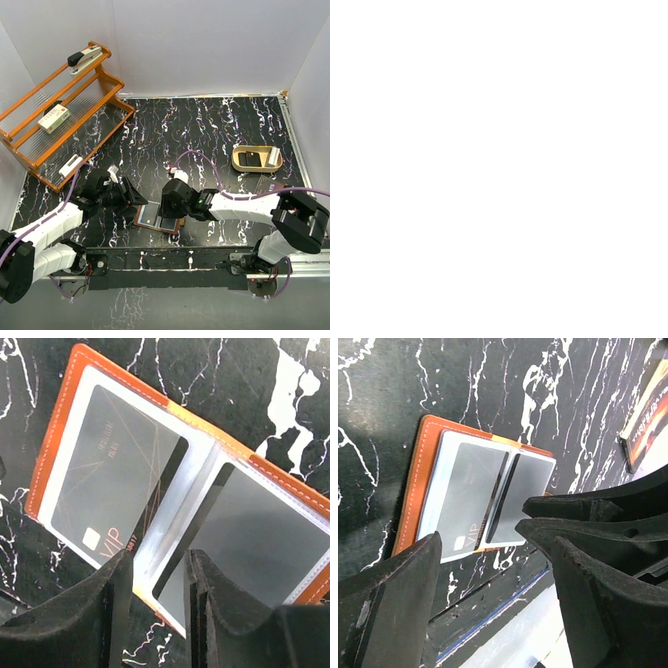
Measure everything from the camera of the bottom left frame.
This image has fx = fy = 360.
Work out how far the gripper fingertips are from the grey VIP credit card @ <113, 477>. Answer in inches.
1.9 inches
